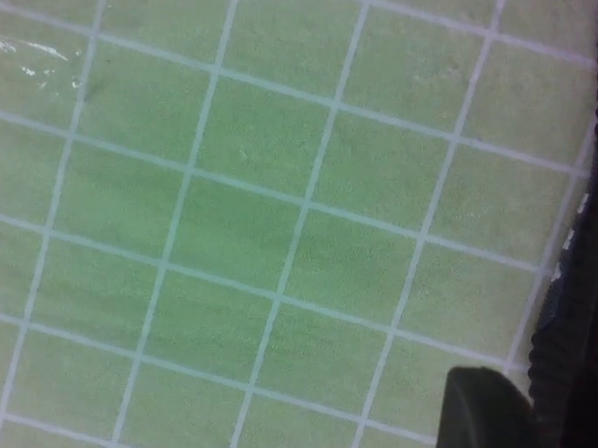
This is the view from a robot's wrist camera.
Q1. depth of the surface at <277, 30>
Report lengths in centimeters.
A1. 31.2 centimeters

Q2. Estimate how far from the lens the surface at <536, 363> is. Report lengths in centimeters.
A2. 32.2 centimeters

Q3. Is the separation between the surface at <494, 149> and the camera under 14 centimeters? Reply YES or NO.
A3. NO

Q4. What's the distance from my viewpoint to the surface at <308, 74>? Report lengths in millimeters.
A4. 314 millimeters

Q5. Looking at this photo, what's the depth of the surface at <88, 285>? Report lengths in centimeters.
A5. 31.8 centimeters

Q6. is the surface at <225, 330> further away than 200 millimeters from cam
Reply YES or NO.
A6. YES

